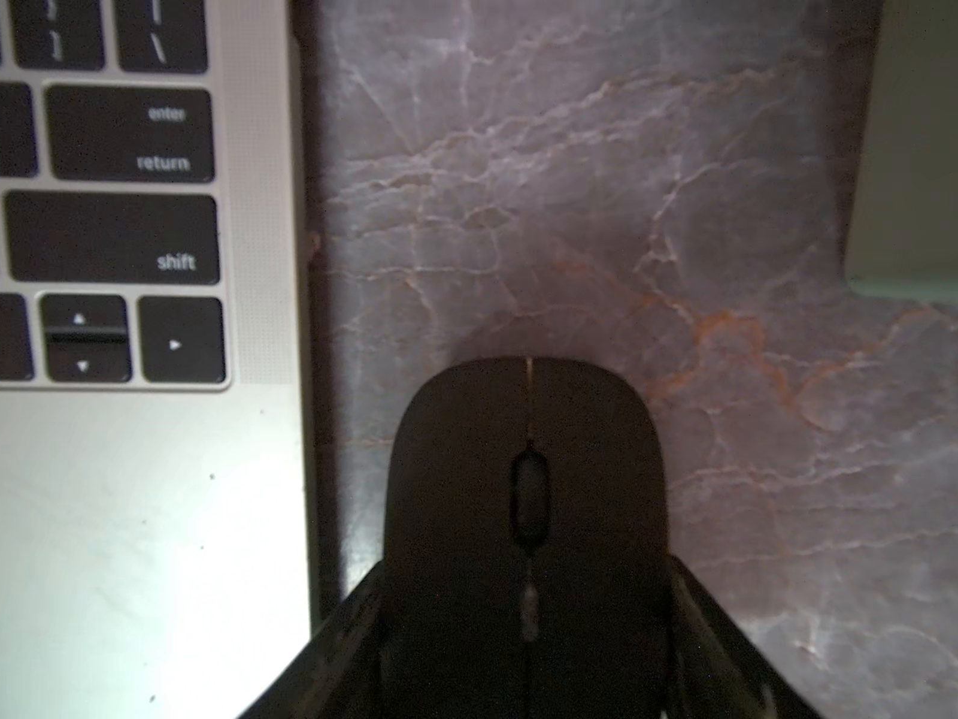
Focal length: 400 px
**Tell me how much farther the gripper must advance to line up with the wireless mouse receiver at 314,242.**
2.7 centimetres along the approach axis.

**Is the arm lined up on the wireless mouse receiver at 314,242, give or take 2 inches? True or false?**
False

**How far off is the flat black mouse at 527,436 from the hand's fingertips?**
My estimate: 4.0 centimetres.

